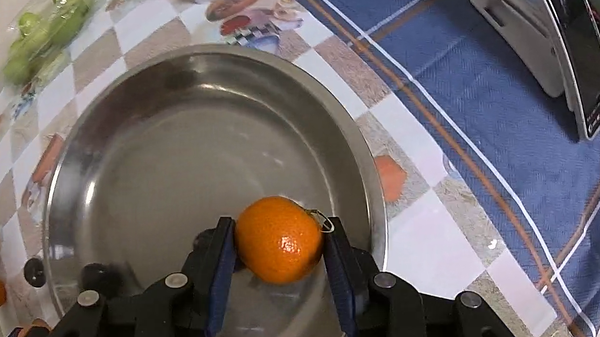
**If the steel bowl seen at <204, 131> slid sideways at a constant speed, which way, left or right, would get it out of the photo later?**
Right

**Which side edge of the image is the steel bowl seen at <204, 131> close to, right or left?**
Left

